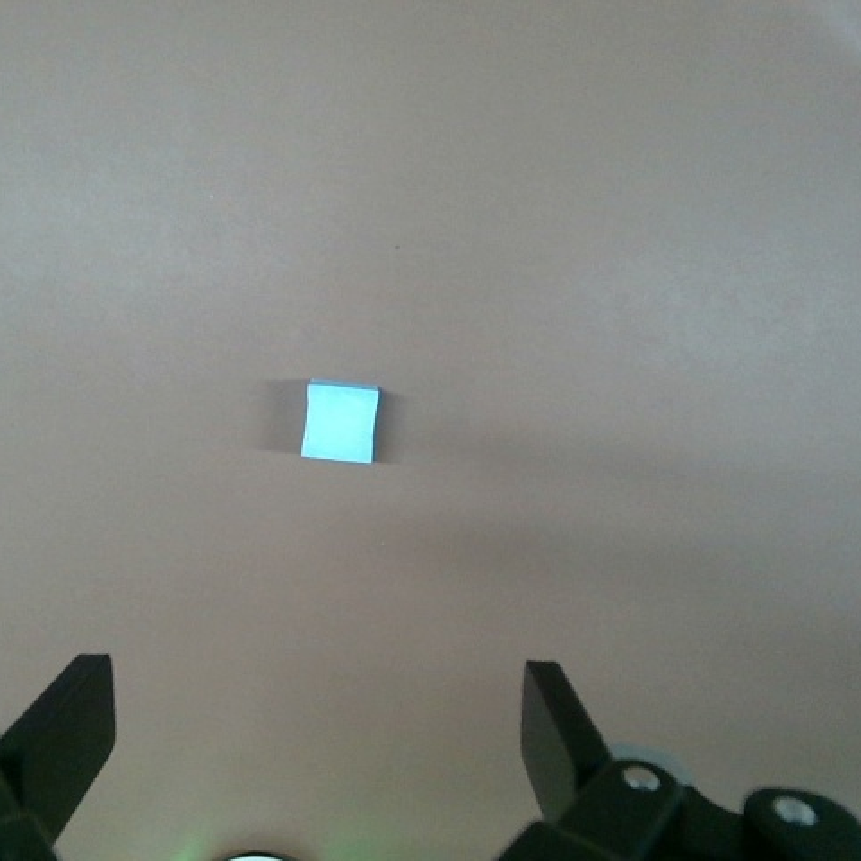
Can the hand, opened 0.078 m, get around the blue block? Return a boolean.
true
